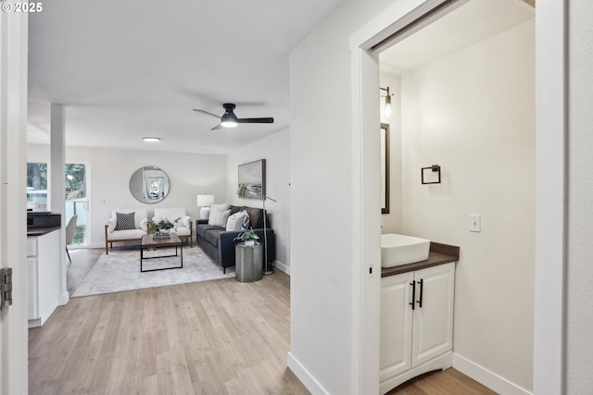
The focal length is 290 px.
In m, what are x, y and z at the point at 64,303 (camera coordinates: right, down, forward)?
(-2.72, 1.25, 3.36)

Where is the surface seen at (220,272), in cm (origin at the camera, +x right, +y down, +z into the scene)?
(-123, 123, 470)

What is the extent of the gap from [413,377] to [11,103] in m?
2.48

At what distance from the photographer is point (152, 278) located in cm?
434

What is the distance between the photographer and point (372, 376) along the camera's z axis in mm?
1479

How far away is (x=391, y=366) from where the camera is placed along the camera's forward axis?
5.97 ft

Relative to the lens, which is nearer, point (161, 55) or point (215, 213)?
point (161, 55)

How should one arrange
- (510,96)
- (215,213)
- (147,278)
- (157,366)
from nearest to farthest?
(510,96)
(157,366)
(147,278)
(215,213)

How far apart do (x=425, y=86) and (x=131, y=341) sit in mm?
3324

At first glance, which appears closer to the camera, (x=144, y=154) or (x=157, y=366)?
(x=157, y=366)

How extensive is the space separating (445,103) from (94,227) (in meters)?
7.37

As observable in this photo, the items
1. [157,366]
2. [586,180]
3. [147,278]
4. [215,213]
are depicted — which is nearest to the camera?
[586,180]

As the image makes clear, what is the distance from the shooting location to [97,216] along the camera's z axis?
6613 mm

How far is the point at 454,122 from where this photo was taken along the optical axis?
83.8 inches

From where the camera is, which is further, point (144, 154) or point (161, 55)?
point (144, 154)

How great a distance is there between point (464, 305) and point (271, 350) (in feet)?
5.09

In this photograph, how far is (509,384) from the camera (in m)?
1.81

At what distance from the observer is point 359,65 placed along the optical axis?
56.4 inches

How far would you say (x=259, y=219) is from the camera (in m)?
5.23

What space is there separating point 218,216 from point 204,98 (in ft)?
11.8

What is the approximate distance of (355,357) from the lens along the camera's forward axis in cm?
148

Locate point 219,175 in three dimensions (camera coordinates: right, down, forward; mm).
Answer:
(-2120, -609, 7875)

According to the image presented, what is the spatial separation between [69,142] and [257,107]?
188 inches
